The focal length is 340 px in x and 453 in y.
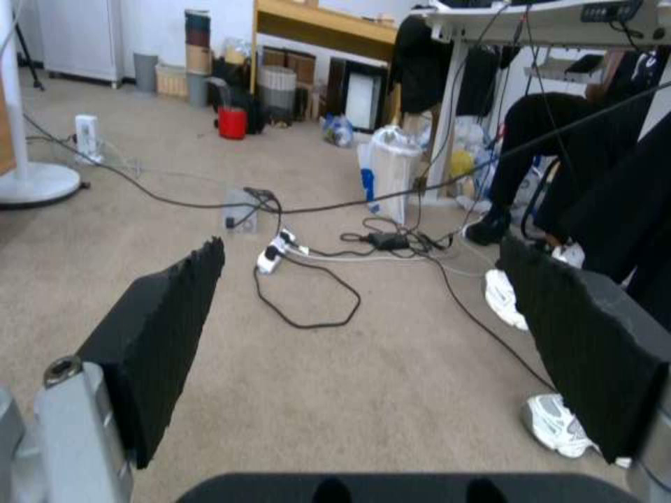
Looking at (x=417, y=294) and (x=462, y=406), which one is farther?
(x=417, y=294)

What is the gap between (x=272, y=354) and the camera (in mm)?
831

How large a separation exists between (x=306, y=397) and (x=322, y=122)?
121.71 inches

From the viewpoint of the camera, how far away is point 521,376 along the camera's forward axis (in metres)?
0.933

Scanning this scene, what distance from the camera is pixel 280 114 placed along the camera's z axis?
3179 millimetres

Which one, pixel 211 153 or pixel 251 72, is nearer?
pixel 211 153

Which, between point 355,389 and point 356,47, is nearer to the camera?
point 355,389

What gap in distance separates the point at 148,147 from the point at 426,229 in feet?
5.347

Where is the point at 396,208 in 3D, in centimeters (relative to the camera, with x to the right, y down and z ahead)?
(30.2, -15.8, 166.9)

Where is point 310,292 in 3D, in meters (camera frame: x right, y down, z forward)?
(-0.076, 0.096, 1.078)

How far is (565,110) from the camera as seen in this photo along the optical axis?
1439 mm

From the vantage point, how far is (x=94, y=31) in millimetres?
3207

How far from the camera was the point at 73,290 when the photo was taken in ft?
2.930

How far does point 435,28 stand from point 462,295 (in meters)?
1.123

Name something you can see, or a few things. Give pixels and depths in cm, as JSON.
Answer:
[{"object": "white shopping bag", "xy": [388, 170], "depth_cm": 163.3}, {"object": "power strip", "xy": [275, 254], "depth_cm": 113.2}]

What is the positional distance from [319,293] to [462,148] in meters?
1.885

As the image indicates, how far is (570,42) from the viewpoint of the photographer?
4.088 feet

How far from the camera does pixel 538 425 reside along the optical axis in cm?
76.2
